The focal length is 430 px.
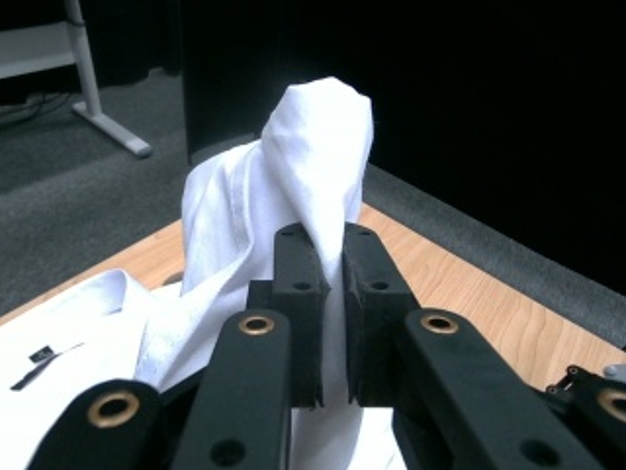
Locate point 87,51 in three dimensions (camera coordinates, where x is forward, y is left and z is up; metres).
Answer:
(1.548, 0.860, 0.697)

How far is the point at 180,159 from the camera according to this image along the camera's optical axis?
160.8 centimetres

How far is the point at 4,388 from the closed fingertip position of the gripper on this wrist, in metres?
0.31

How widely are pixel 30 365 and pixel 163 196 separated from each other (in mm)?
1177

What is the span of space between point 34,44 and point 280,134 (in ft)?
5.88

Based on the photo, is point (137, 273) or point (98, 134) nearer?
point (137, 273)

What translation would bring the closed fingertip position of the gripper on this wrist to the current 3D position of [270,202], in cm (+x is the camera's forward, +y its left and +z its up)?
(1.6, 1.4, 1.8)

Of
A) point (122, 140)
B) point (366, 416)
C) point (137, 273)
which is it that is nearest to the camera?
point (366, 416)

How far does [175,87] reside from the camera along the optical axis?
2065 mm

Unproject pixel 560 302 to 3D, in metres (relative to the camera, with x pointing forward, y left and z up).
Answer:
(1.337, -0.745, -0.204)

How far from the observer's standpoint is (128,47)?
1.94 m

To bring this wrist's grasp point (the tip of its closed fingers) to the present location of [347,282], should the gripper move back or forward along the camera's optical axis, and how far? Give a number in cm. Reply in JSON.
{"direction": "back", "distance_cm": 2.3}

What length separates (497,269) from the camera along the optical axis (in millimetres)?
1403

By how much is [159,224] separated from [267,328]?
1.34m

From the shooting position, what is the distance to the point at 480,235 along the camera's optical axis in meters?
1.51

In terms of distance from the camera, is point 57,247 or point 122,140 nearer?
point 57,247

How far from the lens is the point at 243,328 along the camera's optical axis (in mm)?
69

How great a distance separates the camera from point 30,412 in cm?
25.9

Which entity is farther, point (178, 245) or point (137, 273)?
point (178, 245)

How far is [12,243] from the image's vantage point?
1.17 metres

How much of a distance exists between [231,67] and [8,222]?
835 millimetres

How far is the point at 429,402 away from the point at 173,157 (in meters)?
1.67

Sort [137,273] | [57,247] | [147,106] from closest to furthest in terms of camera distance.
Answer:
[137,273] < [57,247] < [147,106]

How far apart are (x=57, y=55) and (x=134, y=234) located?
0.84 meters

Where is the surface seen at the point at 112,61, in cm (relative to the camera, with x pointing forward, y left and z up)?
(191.1, 93.7, 81.0)

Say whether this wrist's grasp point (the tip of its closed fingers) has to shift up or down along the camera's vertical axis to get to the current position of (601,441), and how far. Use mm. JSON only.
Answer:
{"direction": "down", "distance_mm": 18}

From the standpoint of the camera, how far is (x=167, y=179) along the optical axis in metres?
1.50
